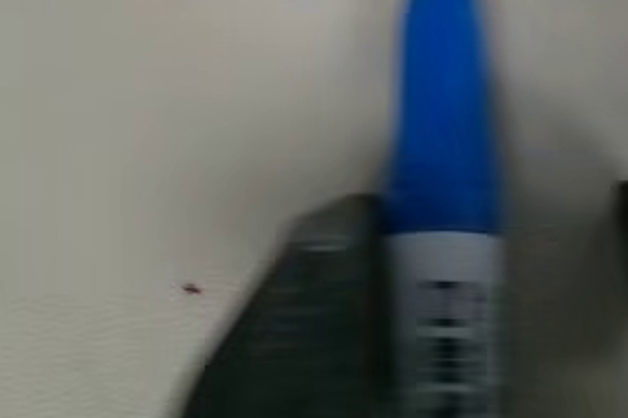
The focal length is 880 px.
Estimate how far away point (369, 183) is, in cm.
10.8
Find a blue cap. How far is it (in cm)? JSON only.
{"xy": [444, 185], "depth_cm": 9.9}
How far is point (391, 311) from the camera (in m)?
0.105
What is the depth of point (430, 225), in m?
0.097
